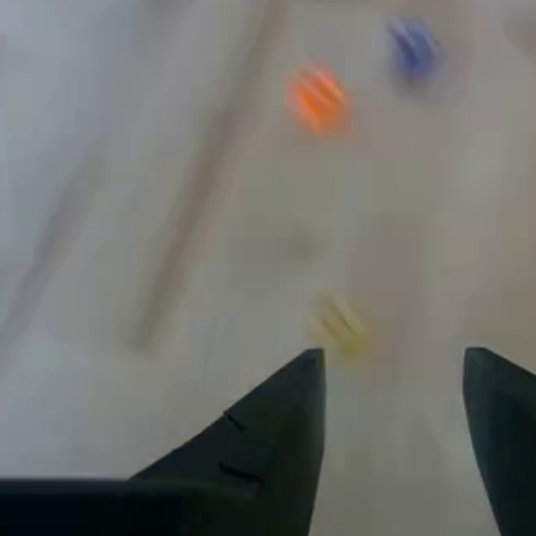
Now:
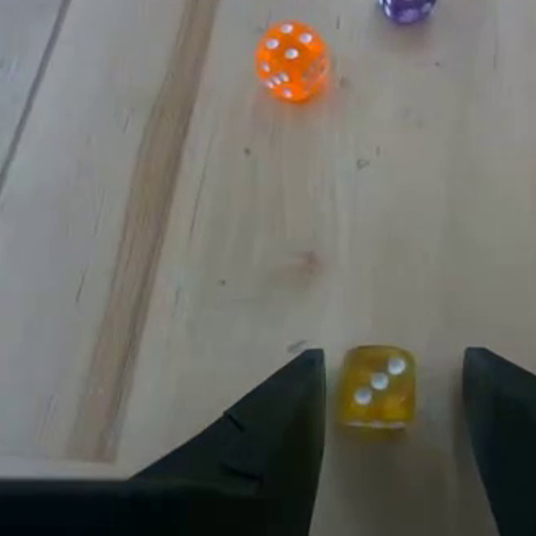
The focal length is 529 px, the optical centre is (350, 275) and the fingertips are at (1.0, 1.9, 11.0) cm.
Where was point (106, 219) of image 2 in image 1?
[164, 198]
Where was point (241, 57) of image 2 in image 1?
[283, 91]
